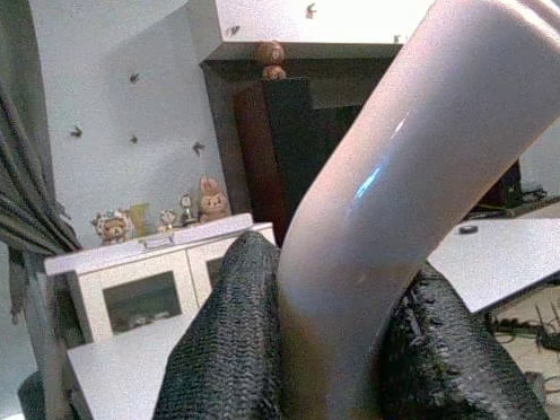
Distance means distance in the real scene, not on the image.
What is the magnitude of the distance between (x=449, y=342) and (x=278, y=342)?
0.025 metres

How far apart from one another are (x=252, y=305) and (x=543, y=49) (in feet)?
0.179

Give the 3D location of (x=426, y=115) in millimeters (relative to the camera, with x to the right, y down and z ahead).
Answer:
(21, -13, 65)

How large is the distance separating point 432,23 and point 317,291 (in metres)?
0.043

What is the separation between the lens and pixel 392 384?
6.8 centimetres

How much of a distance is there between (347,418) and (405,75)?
56 millimetres

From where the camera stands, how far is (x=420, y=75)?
6.6 centimetres

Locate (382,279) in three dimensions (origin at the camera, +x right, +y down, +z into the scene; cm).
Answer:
(1.5, 1.0, 6.8)

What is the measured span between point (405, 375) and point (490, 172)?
33mm

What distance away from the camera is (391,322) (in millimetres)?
71

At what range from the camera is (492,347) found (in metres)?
0.066

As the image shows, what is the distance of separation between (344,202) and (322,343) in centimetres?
2.2

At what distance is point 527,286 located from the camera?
2.855ft

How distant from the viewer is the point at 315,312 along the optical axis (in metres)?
0.070

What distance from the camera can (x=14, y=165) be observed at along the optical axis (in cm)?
135.6

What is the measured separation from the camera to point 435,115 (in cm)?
6.5

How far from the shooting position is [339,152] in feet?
0.240

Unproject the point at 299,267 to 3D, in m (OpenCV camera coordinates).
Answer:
(0.003, 0.009, 0.070)
